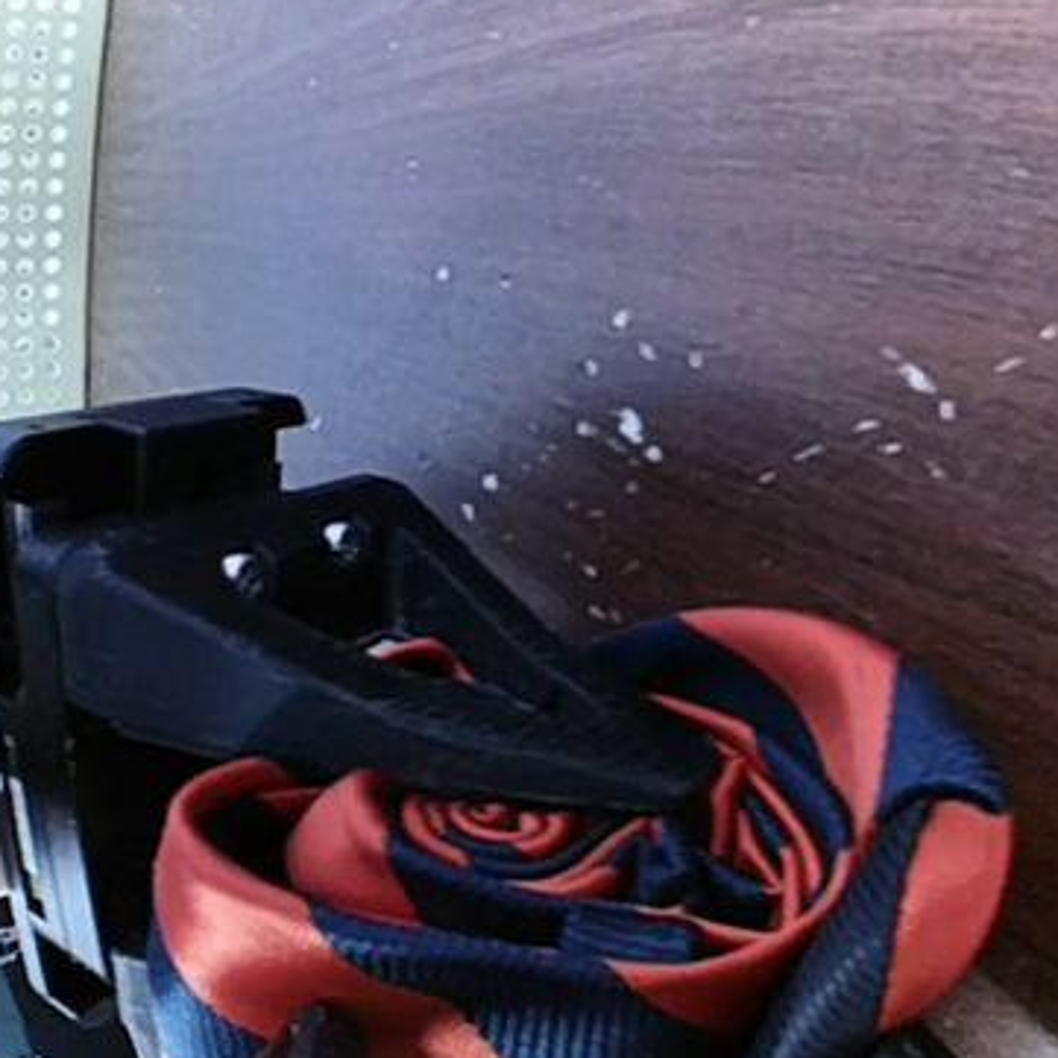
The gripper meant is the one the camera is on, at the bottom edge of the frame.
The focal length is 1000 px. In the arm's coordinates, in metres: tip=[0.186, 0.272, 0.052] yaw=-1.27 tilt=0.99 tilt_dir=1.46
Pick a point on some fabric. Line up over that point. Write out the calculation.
Fabric: pixel (622, 1012)
Going straight down, the gripper lands at: (599, 1054)
Gap right in the picture ≈ 0.011 m
Gap up in the picture ≈ 0.012 m
Picture right, in the arm's axes = (cos(yaw), sin(yaw)) = (cos(-1.27), sin(-1.27)) = (0.296, -0.955)
Picture up, in the arm's axes = (-sin(yaw), cos(yaw)) = (0.955, 0.296)
Move = gap right × picture right + gap up × picture up = 0.011 × (0.296, -0.955) + 0.012 × (0.955, 0.296) = (0.015, -0.007) m
Goal = tip + move = (0.186, 0.272) + (0.015, -0.007) = (0.201, 0.265) m
Distance to move = √(0.015² + (-0.007)²) = 0.017 m
Lined up already (within 0.02 m)? 0.017 < 0.02, so yes
